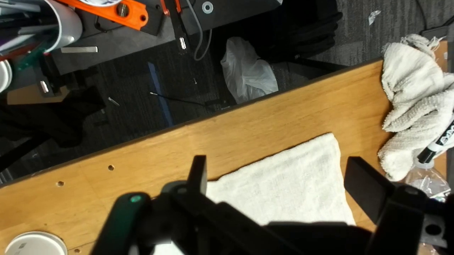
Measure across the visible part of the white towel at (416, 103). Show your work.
Actual span ≈ 19.8 cm
Edge pixels: (414, 157), (420, 36)
Apparent span = √((420 − 414)² + (157 − 36)²) = 121 px
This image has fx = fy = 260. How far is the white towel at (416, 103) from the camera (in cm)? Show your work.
Distance from the camera = focal length × actual span ÷ apparent span = 260 × 19.8 ÷ 121 = 42.5 cm
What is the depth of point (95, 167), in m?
0.399
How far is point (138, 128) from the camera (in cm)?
127.6
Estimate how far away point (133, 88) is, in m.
1.216
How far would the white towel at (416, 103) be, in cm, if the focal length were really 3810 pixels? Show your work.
Distance from the camera = focal length × actual span ÷ apparent span = 3810 × 19.8 ÷ 121 = 623.5 cm
